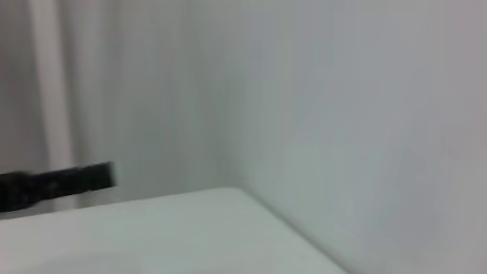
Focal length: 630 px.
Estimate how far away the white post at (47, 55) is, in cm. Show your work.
True size ≈ 6.0 cm
Edges: (34, 57), (62, 54)
Size in pixels = √((62 - 34)² + (57 - 54)²) = 28 px
Distance = focal length × true size / size in pixels = 630 × 6.0 / 28 = 135.0 cm
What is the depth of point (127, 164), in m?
1.362
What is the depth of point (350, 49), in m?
0.648
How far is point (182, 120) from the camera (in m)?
1.081
